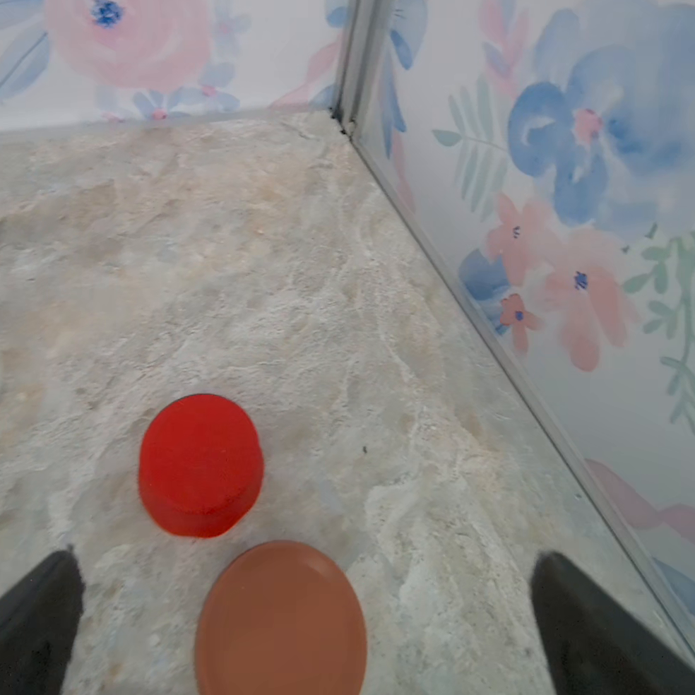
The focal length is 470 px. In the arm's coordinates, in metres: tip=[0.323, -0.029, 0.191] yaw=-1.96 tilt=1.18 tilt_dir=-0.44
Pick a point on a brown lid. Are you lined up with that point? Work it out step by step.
Brown lid: at (280, 631)
Spot straight below the gripper: (267, 671)
Gap right in the picture ≈ 0.006 m
Gap up in the picture ≈ 0.015 m
Picture right, in the arm's axes = (cos(yaw), sin(yaw)) = (cos(-1.96), sin(-1.96)) = (-0.379, -0.925)
Picture up, in the arm's axes = (-sin(yaw), cos(yaw)) = (0.925, -0.379)
Move = gap right × picture right + gap up × picture up = 0.006 × (-0.379, -0.925) + 0.015 × (0.925, -0.379) = (0.012, -0.011) m
New position = tip + move = (0.323, -0.029) + (0.012, -0.011) = (0.335, -0.040) m
Distance to move = √(0.012² + (-0.011)²) = 0.016 m
Lined up (within 0.02 m)? 0.016 < 0.02, so yes
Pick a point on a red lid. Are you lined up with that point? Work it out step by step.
Red lid: at (200, 463)
Spot straight below the gripper: (267, 671)
Gap right in the picture ≈ -0.043 m
Gap up in the picture ≈ 0.084 m
Picture right, in the arm's axes = (cos(yaw), sin(yaw)) = (cos(-1.96), sin(-1.96)) = (-0.379, -0.925)
Picture up, in the arm's axes = (-sin(yaw), cos(yaw)) = (0.925, -0.379)
Move = gap right × picture right + gap up × picture up = -0.043 × (-0.379, -0.925) + 0.084 × (0.925, -0.379) = (0.094, 0.008) m
New position = tip + move = (0.323, -0.029) + (0.094, 0.008) = (0.417, -0.021) m
Distance to move = √(0.094² + 0.008²) = 0.094 m
Lined up (within 0.02 m)? 0.094 ≥ 0.02, so no
